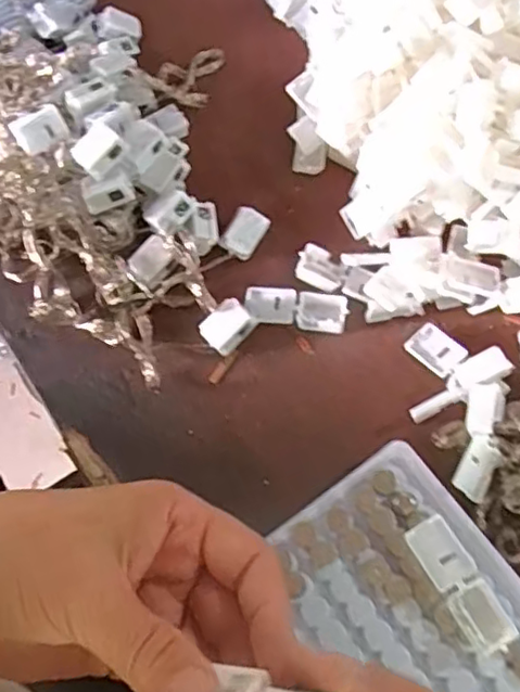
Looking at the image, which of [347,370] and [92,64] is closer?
[347,370]

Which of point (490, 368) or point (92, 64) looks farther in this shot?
point (92, 64)

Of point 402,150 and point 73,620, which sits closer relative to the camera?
point 73,620

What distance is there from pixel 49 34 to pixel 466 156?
286mm

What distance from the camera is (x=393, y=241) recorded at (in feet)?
1.247

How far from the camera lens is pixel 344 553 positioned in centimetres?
30.9

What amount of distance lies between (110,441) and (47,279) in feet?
0.336

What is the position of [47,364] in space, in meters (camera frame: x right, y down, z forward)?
(-0.116, 0.010, 0.375)

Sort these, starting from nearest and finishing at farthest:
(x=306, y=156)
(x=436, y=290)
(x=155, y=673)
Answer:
(x=155, y=673) < (x=436, y=290) < (x=306, y=156)

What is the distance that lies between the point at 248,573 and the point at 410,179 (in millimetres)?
225

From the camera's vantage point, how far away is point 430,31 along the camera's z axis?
37.6 centimetres

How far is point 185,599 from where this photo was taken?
0.263 meters

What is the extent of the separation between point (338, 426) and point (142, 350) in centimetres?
11.1

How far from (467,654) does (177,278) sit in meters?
0.231

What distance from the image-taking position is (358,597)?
0.993ft

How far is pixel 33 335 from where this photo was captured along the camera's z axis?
386 mm

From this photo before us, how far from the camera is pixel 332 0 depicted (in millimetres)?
442

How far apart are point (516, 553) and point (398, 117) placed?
22.9 cm

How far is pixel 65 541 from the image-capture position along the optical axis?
23.5cm

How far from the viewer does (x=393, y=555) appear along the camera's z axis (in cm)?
30.6

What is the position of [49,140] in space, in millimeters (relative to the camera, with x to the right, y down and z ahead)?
(-119, -117, 380)

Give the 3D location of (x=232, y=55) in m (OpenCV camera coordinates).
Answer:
(-0.019, -0.203, 0.461)

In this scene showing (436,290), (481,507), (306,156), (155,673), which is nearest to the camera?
(155,673)
